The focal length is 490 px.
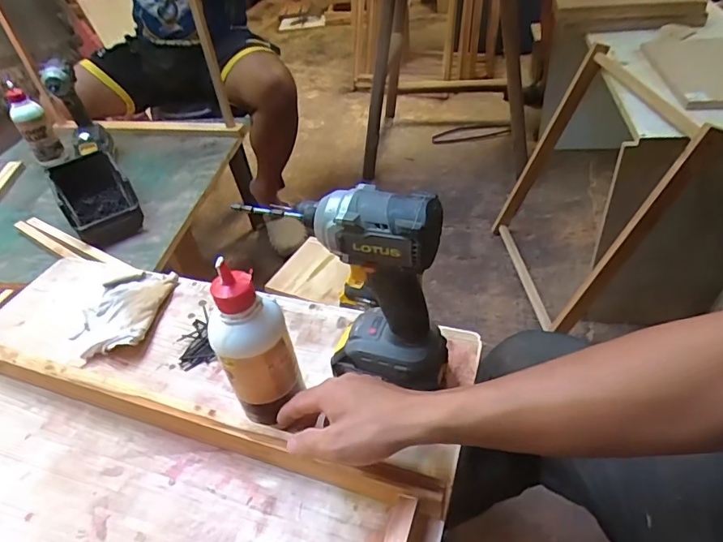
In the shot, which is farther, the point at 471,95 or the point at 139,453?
the point at 471,95

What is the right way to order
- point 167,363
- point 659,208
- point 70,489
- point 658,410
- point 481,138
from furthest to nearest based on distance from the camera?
point 481,138 > point 659,208 > point 167,363 > point 70,489 > point 658,410

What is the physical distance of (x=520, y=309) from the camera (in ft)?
4.598

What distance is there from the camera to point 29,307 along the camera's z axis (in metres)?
0.724

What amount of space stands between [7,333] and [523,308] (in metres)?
1.201

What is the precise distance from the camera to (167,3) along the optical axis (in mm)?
1427

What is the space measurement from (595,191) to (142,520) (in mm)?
1901

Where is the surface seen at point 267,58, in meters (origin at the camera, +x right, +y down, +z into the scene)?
(-0.263, -0.590, 1.356)

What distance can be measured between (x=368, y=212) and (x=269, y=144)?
1292 millimetres

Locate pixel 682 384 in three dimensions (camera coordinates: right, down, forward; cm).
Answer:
(21.0, 7.4, 31.8)

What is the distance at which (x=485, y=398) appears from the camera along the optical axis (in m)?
0.368

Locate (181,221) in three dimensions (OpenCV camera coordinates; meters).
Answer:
(-0.384, -0.104, 1.037)

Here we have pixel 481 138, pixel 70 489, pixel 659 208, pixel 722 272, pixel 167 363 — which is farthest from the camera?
pixel 481 138

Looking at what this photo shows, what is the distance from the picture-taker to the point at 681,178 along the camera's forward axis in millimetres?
987

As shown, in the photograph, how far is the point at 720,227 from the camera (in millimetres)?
1100

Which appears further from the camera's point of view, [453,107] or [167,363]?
[453,107]

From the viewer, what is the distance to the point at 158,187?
1132 mm

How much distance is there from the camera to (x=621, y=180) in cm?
102.6

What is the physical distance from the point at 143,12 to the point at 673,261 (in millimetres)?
1624

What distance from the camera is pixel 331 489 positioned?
461 mm

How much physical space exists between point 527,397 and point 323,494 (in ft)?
0.726

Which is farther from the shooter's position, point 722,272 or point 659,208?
point 722,272

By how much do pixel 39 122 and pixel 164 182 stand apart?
409 mm
